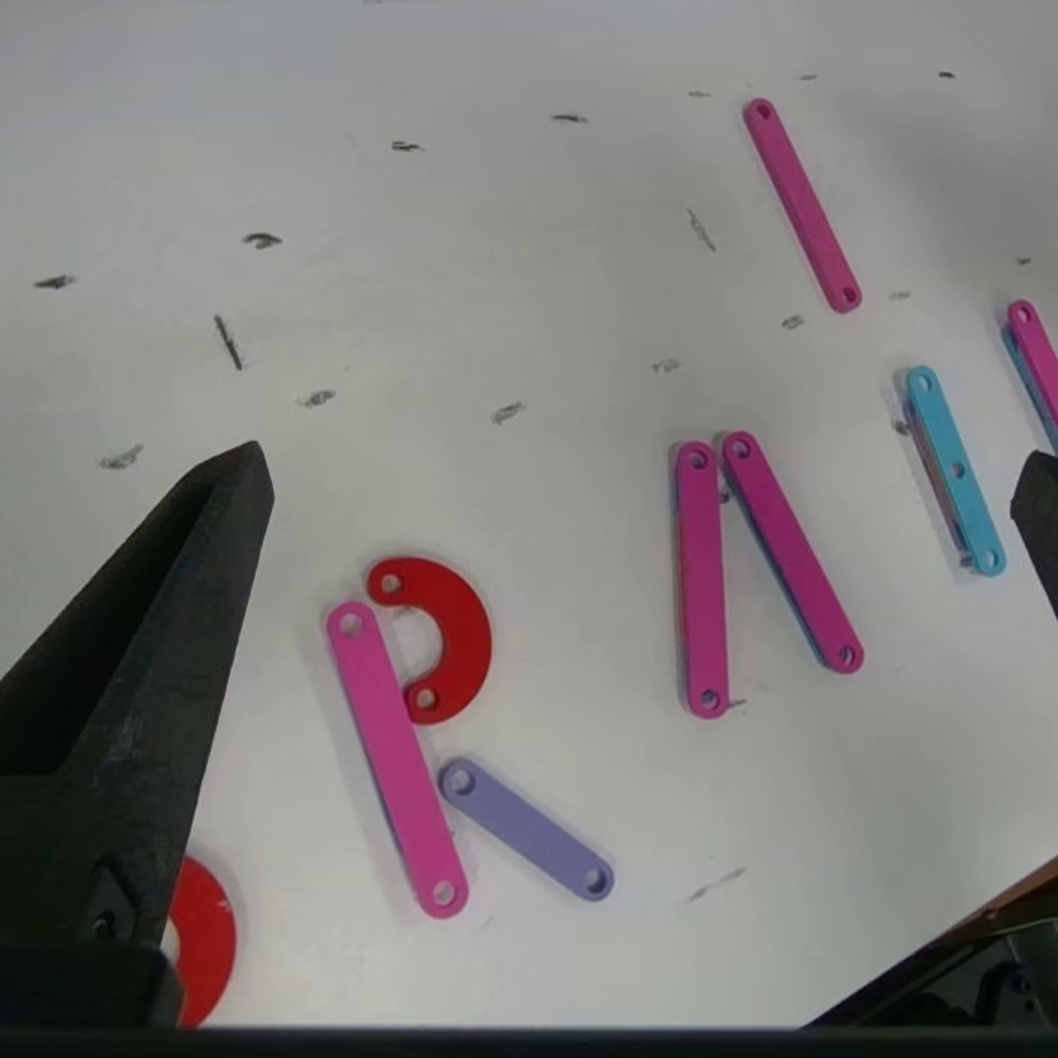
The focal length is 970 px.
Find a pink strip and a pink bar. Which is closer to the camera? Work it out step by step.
Pink strip: pixel (434, 868), depth ≈ 38.0 cm
Pink bar: pixel (700, 502), depth ≈ 45.8 cm
Depths: 38.0 < 45.8
Closer: pink strip
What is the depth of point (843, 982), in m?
0.442
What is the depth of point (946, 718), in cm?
49.4
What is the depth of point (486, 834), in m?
0.401
